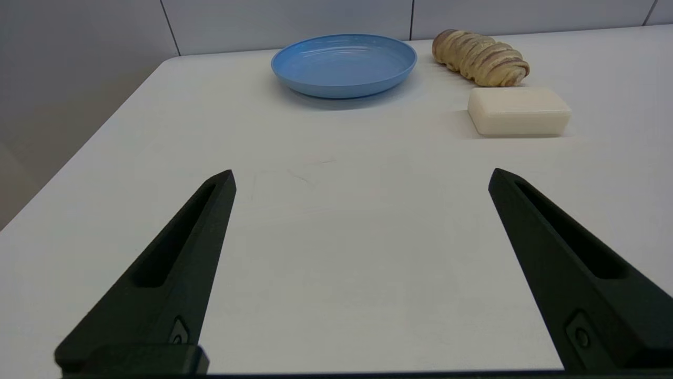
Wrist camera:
Give me the range from the camera to the long bread at pixel [481, 58]. Measure in centimetres. Number only.
42.5
Compute the depth of the spot at pixel [410, 172] in camera coordinates. Measure in centimetres. Number only.
31.4
Which of the spot at pixel [319, 131] and the spot at pixel [475, 247] is at the front, depth-wise?
spot at pixel [475, 247]
I'd like the distance from the camera to the spot at pixel [646, 87]. Measure in centimetres. Number only.
41.2
Of the spot at pixel [435, 356] and the spot at pixel [16, 178], which lies nearer to the camera?
spot at pixel [435, 356]
Say how far the spot at pixel [410, 172] is from the long bread at pixel [481, 58]. Measure in centimetres. Number only.
21.9
The spot at pixel [170, 131] closer than 55 cm to the lens? Yes or no?
yes
